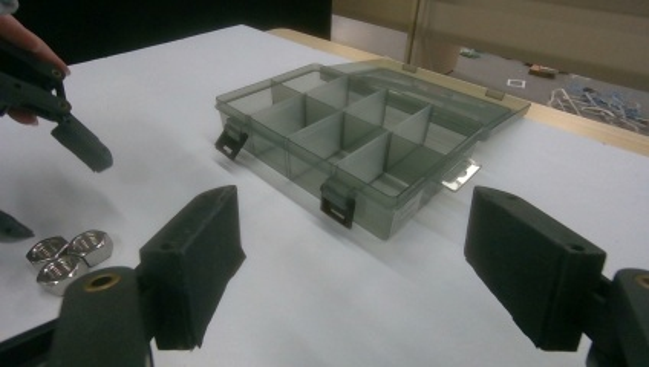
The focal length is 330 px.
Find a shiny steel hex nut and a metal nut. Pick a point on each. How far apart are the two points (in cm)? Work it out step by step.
Shiny steel hex nut: pixel (91, 245), depth ~ 20.7 cm
Metal nut: pixel (60, 272), depth ~ 19.1 cm
Gap across the image ~ 1.4 cm
Depth gap = 20.7 - 19.1 = 1.6 cm
Straight-line distance = sqrt(gap across the image**2 + depth gap**2) = sqrt(1.4**2 + 1.6**2) = 2.1 cm
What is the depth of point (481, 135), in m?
0.270
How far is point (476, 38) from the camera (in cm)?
154.7
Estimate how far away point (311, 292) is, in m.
0.198
